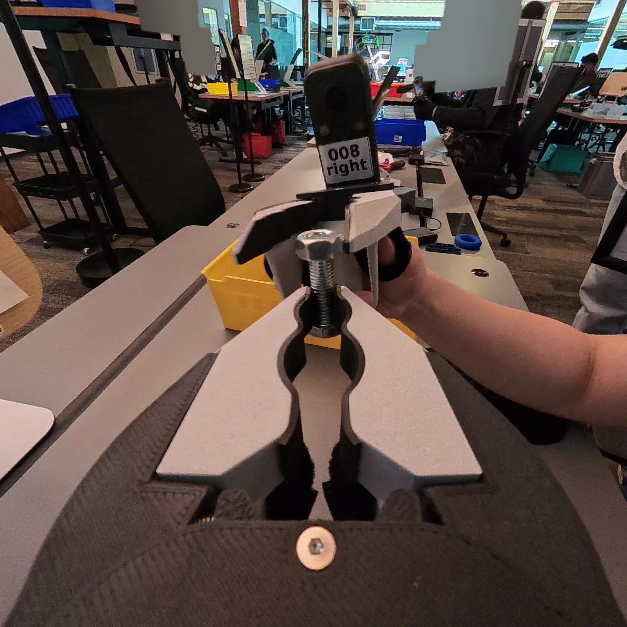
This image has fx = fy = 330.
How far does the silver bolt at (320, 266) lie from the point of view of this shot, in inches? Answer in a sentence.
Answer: The camera is separated from the silver bolt at (320, 266) by 4.9 in.
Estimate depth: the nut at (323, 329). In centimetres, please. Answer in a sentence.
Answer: The nut at (323, 329) appears at a camera distance of 13.5 cm.
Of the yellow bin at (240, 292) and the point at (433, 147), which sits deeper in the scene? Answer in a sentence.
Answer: Of the yellow bin at (240, 292) and the point at (433, 147), the one farther from the camera is the point at (433, 147).
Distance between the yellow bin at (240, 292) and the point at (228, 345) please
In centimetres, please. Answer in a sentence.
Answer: The 3D distance between the yellow bin at (240, 292) and the point at (228, 345) comes to 35.7 cm.
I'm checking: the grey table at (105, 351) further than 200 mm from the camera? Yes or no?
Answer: yes
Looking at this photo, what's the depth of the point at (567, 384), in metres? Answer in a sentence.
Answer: Relative to the camera, the point at (567, 384) sits at a depth of 0.315 m.
